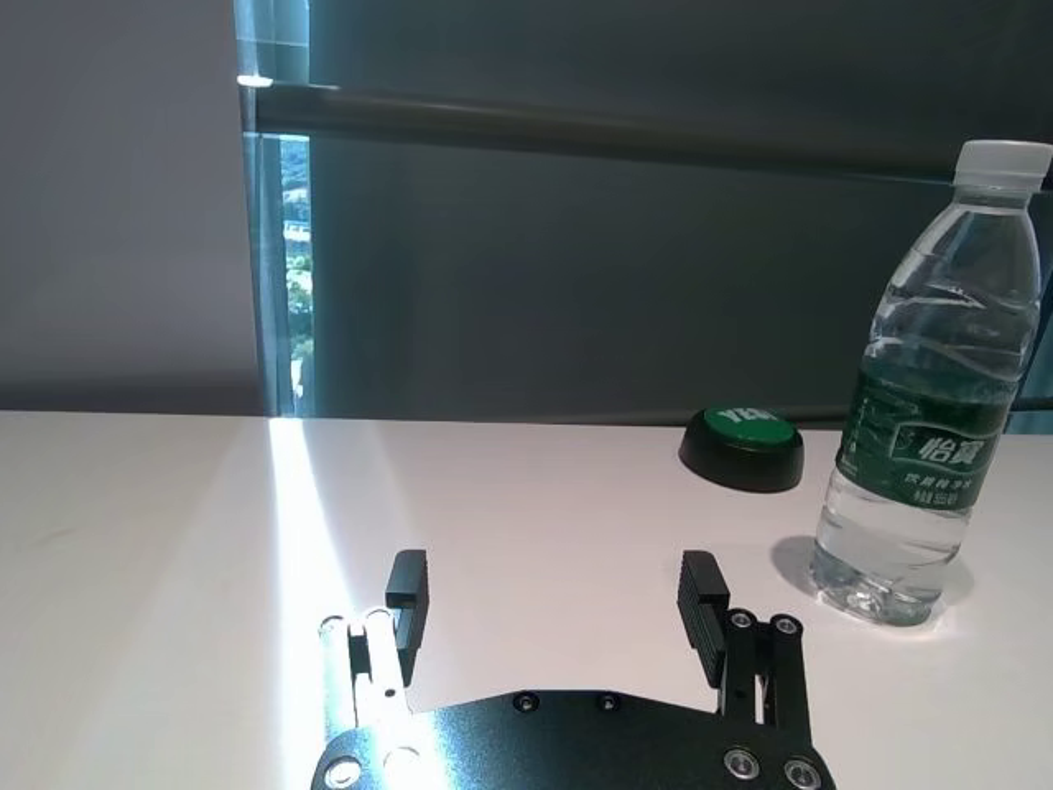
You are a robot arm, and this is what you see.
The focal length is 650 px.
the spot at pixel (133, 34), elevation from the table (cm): 25.9
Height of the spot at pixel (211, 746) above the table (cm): 0.0
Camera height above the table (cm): 21.0
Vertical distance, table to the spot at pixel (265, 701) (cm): 0.0
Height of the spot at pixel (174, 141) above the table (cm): 19.4
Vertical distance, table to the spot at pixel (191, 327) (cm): 5.6
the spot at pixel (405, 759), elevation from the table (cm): 12.2
